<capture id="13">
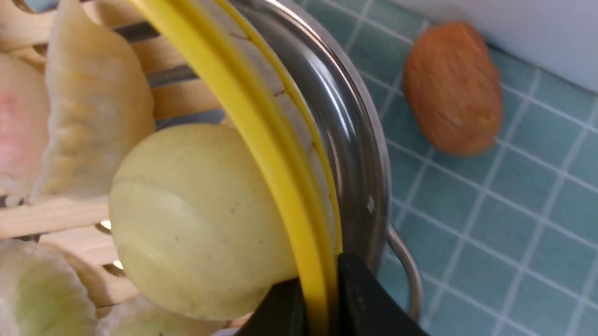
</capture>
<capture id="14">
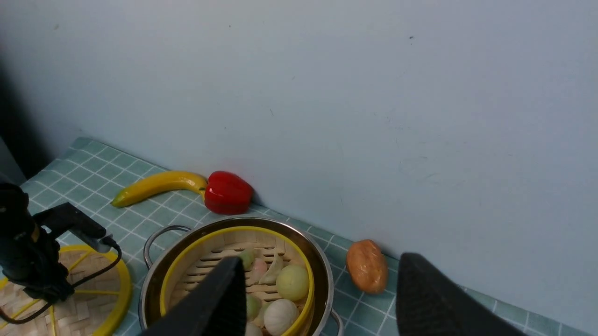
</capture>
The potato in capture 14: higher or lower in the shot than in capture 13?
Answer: Lower.
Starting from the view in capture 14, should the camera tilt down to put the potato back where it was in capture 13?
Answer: Yes.
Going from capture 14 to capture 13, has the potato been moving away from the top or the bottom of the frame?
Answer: The bottom.
